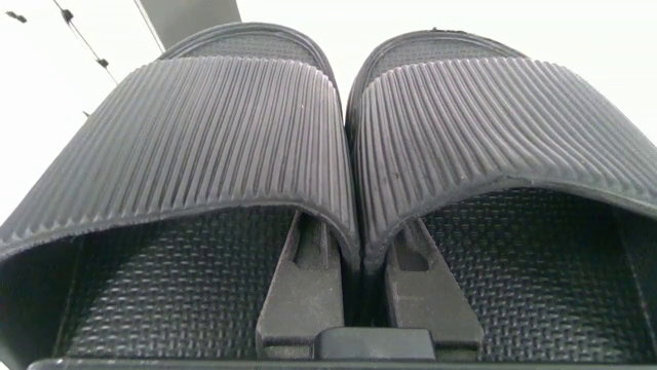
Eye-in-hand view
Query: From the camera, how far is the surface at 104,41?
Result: About 53.5 cm.
